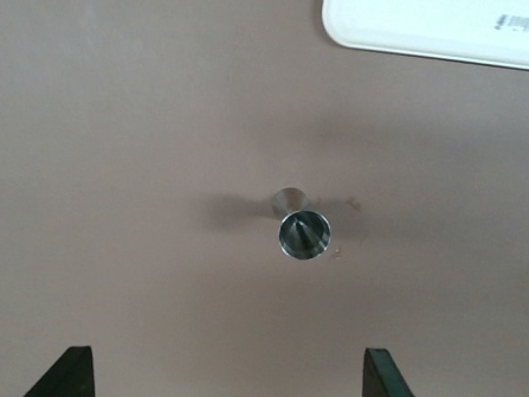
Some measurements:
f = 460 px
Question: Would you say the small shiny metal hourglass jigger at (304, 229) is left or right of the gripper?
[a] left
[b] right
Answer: b

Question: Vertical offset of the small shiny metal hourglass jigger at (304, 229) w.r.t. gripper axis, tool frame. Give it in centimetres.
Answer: Up: 1.4 centimetres.

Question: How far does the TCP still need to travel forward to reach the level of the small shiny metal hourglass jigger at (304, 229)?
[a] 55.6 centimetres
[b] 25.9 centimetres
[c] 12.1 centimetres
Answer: b

